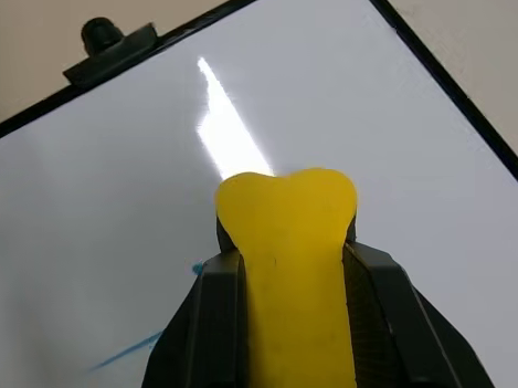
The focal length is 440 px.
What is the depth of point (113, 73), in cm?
14.0
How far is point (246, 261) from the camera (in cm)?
9.4
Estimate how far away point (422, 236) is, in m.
0.124
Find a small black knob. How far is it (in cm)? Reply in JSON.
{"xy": [98, 33], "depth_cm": 14.0}
